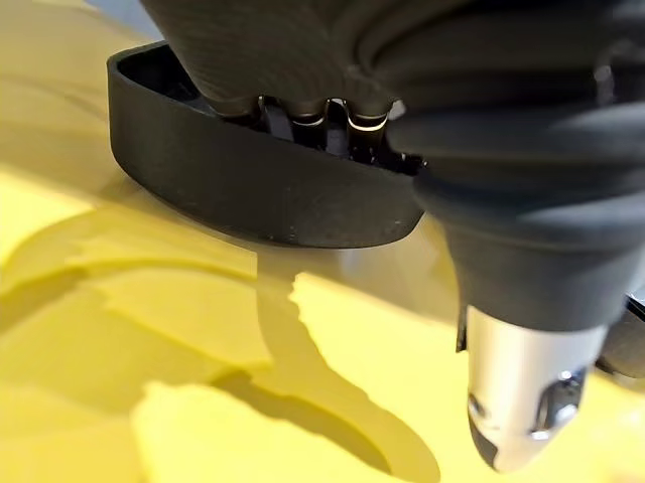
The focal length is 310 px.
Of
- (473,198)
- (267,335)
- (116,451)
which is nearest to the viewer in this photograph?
(473,198)

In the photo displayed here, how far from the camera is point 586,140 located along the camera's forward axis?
1.72 inches

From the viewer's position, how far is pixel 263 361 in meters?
0.111

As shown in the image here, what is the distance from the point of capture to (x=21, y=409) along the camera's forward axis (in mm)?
76

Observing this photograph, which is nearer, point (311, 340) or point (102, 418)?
point (102, 418)

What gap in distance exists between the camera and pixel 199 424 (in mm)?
90

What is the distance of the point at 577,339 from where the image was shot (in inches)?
2.41

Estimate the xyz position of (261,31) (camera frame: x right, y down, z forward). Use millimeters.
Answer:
(-15, -50, 69)

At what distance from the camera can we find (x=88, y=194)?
12.6cm

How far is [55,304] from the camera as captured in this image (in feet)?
0.319

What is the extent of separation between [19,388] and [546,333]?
123mm

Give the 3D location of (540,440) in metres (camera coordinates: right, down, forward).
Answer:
(0.049, 0.042, 0.073)

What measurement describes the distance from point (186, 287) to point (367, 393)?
0.256 feet

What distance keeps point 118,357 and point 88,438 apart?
2.2 cm

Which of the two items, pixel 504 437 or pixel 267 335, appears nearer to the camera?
pixel 504 437

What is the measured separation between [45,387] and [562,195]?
12.2 centimetres

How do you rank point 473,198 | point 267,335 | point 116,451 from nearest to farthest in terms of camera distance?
point 473,198, point 116,451, point 267,335

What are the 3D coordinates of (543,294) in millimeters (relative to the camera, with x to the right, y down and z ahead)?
(39, 6, 58)

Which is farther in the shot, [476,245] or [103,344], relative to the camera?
[103,344]

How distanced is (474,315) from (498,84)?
45mm

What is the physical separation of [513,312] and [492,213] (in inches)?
0.85

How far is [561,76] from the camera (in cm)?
4.4

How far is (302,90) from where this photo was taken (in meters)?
0.086
